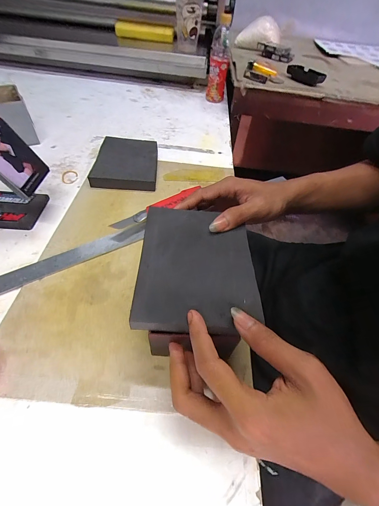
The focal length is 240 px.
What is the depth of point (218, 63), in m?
0.683
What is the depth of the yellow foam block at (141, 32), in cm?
85.4
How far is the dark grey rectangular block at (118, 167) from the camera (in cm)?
48.8
